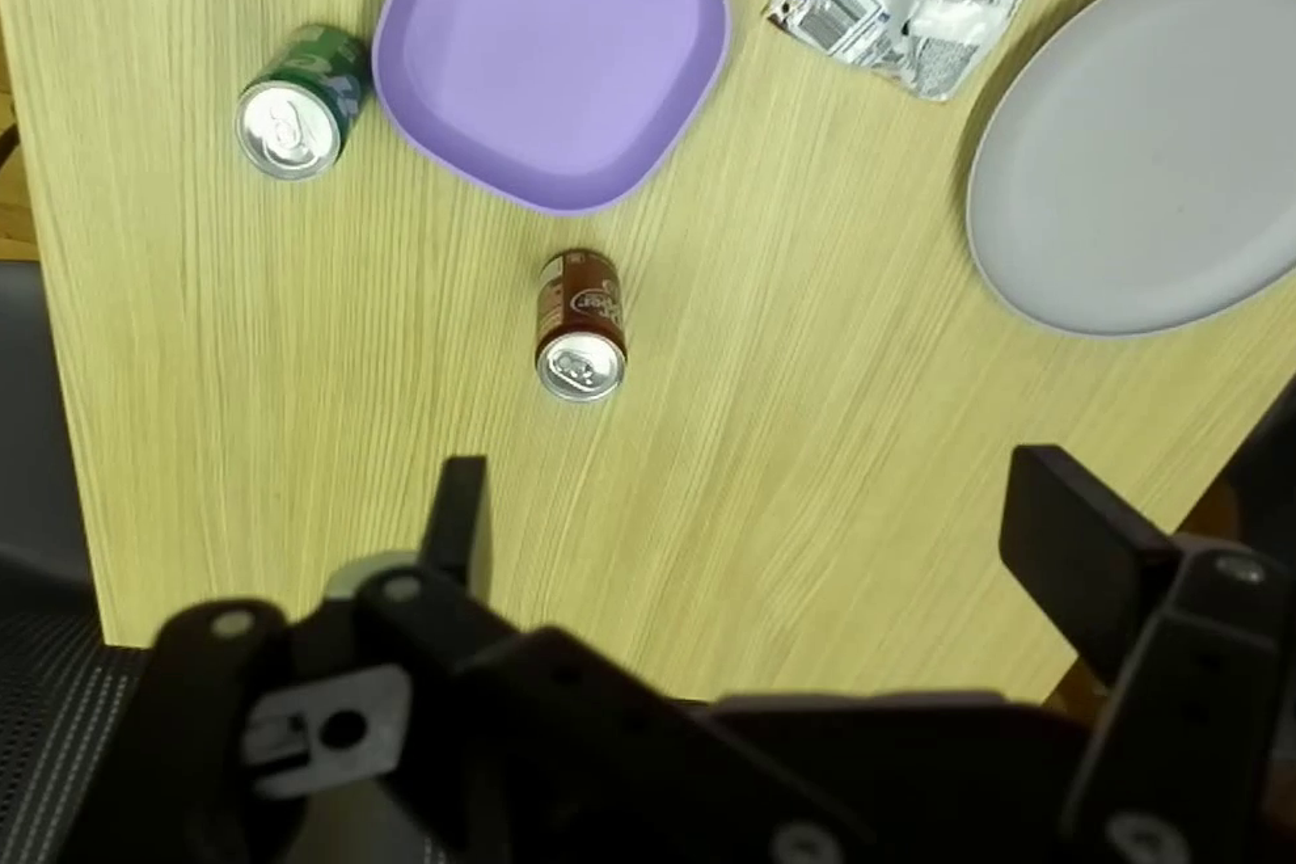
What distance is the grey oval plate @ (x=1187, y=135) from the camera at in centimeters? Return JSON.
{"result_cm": 58.7}
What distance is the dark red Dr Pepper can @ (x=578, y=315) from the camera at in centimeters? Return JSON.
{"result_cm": 58.3}
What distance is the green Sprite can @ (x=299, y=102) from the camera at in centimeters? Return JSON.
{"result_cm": 48.9}
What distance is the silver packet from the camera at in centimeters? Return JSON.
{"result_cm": 52.3}
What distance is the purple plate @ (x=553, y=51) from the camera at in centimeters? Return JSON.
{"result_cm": 56.8}
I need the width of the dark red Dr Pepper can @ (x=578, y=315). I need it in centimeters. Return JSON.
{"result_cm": 5.3}
